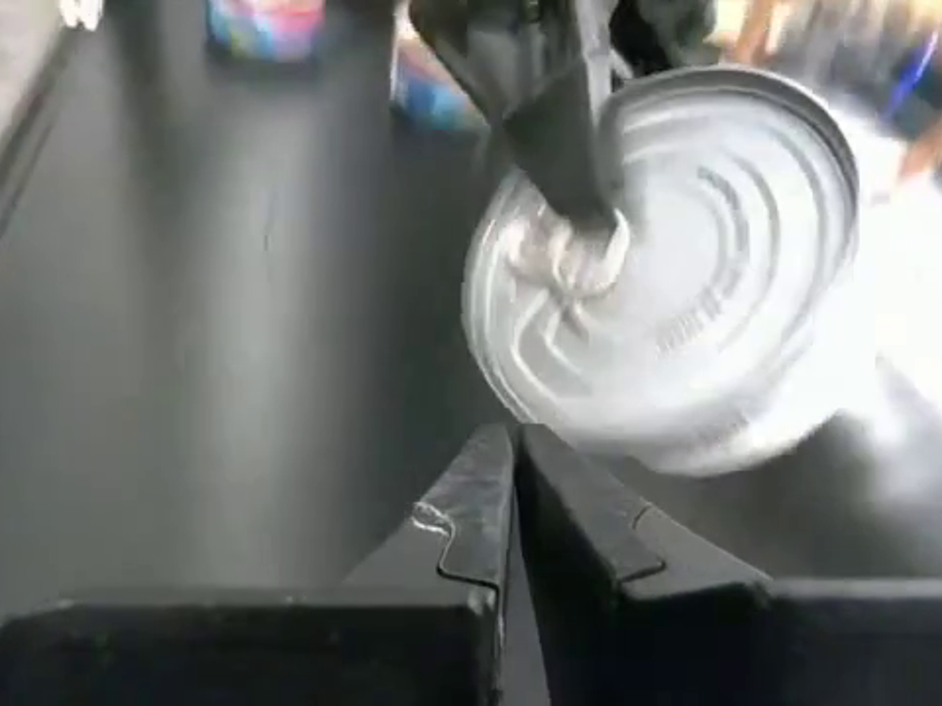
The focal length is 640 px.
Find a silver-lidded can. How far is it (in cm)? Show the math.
Location: (683, 371)
Opposite edges: (647, 78), (680, 471)
Size in pixels = √((680 - 647)² + (471 - 78)²) = 394 px
Actual size ≈ 9.6 cm
Distance from the camera = focal length · actual size / size in pixels = 640 · 9.6 / 394 = 15.6 cm
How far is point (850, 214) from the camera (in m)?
0.140
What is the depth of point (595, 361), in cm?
15.7
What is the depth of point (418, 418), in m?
0.277
